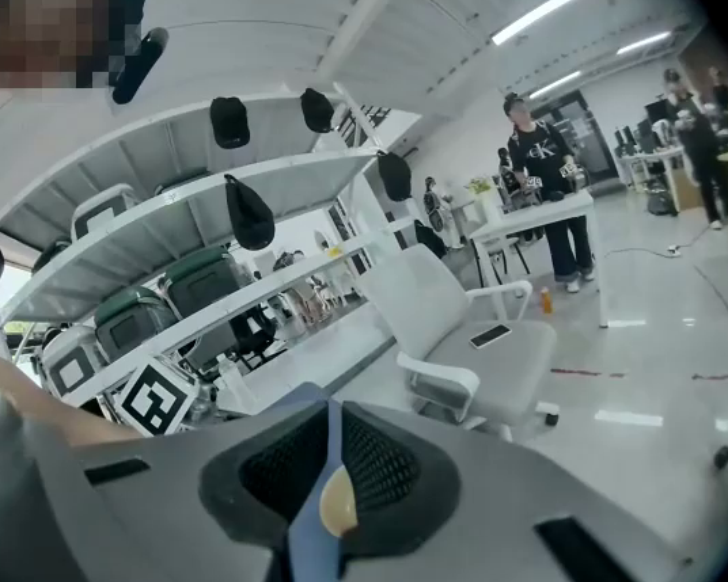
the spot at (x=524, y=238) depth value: 2.8m
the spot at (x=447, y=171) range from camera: 4.0m
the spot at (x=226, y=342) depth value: 1.3m
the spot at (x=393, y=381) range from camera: 1.2m
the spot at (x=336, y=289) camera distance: 3.9m
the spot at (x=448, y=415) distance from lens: 1.0m
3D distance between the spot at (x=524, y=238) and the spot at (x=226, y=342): 4.0m
